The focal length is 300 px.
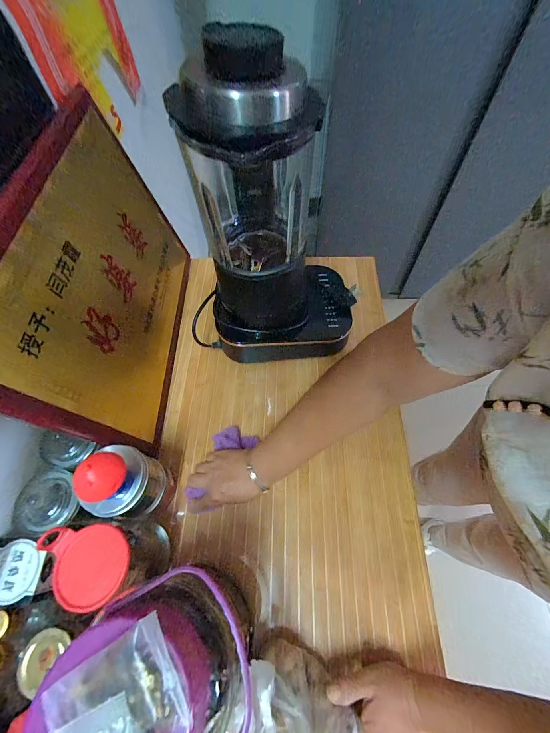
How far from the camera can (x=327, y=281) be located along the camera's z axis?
0.603 meters

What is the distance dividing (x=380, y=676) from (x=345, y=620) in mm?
64

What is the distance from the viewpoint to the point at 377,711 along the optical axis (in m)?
0.343

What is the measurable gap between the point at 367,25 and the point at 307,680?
2.029 ft

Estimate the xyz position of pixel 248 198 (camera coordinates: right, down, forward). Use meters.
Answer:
(-0.040, -0.253, 0.457)

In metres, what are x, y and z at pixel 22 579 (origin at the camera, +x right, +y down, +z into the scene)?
(-0.287, 0.241, 0.344)

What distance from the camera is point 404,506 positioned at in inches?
18.91

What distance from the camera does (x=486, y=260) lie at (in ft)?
0.706

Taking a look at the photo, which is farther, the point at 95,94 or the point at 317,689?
the point at 95,94

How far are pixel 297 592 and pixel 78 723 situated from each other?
12.00 inches

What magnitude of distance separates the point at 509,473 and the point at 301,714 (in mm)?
333

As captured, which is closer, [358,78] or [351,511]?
[358,78]

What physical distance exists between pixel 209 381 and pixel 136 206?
1.131 ft

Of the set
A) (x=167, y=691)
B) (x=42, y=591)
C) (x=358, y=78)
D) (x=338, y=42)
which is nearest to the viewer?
(x=167, y=691)

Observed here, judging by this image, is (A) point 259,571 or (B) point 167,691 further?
(A) point 259,571

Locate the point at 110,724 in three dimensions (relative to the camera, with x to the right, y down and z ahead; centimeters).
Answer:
(-10.3, 22.6, 19.1)

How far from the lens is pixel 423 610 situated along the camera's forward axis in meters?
0.421

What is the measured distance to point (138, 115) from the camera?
683 mm

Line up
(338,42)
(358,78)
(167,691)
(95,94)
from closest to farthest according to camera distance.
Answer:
1. (167,691)
2. (338,42)
3. (358,78)
4. (95,94)

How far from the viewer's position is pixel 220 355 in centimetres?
60.5

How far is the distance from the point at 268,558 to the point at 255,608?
60 mm

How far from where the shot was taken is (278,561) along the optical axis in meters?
0.452

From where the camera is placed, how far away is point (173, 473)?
1.636 ft
